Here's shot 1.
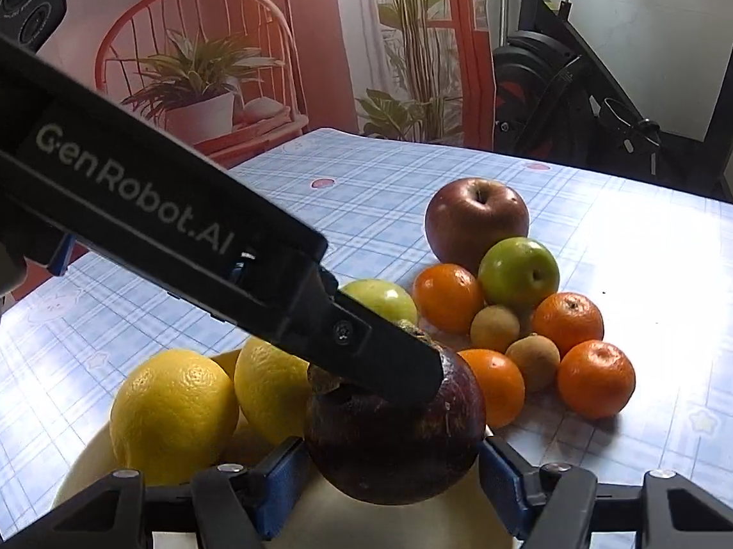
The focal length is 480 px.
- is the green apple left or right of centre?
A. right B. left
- A
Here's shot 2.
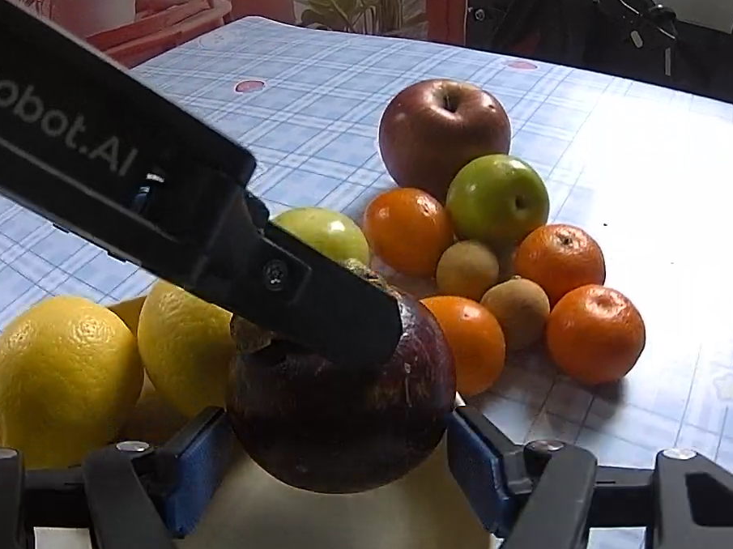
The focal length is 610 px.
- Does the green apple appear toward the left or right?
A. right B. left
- A
